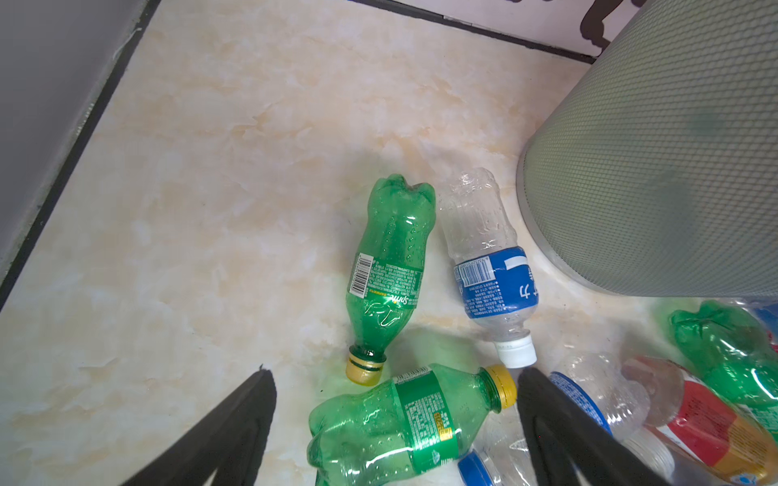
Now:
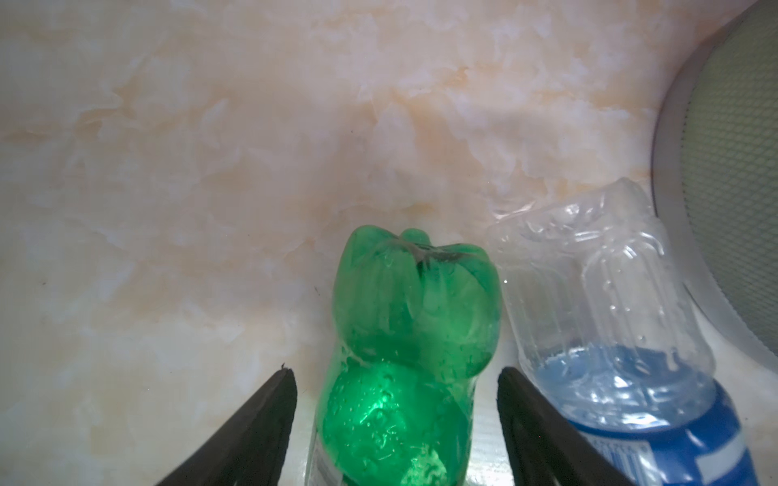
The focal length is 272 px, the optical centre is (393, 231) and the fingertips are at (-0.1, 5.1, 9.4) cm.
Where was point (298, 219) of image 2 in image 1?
[342, 187]
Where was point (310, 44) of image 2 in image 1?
[354, 108]
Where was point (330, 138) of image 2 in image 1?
[361, 151]
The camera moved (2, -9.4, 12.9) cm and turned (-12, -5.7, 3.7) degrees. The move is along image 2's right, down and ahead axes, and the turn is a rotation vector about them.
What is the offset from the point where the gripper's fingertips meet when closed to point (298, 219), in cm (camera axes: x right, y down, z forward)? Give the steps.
Same point in image 1: (342, 187)
Lens distortion: small
Without the rotation = (342, 187) rotated by (12, 5.7, -3.7) degrees = (363, 129)
Parallax in y = 129 - 219 = -90 px
Pixels from centre = 129 - 231 = -102 px
Depth = (focal length * move down - pixels from centre * move ahead) / parallax = (272 * (-9.4) - (-102) * 12.9) / (-90) = (-2556.8 - (-1315.8)) / (-90) = -1241 / (-90) = 13.8 cm
Right of the camera = (x - centre x) * depth / focal length = (298 - 393) * 13.8 / 272 = -4.8 cm
Down from the camera = (y - centre y) * depth / focal length = (219 - 231) * 13.8 / 272 = -0.6 cm
From the fingertips = (right, down, depth) - fingertips = (-4.8, -0.6, 13.8) - (-0.1, 5.1, 9.4) = (-4.7, -5.7, 4.4) cm
Between the fingers? no
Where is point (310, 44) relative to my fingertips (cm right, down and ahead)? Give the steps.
Same point in image 1: (354, 108)
Lens distortion: small
Without the rotation = (354, 108) rotated by (12, 5.7, -3.7) degrees = (367, 35)
Parallax in x = 367 - 310 = 57 px
Pixels from centre = 367 - 393 = -26 px
Depth = (focal length * move right - pixels from centre * move ahead) / parallax = (272 * 2 - (-26) * 12.9) / 57 = (544 - (-335.4)) / 57 = 879.4 / 57 = 15.4 cm
Right of the camera ≈ -4.7 cm
Down from the camera ≈ -9.9 cm
From the fingertips = (right, down, depth) - fingertips = (-4.7, -9.9, 15.4) - (-0.1, 5.1, 9.4) = (-4.6, -15.0, 6.0) cm
Between the fingers? no
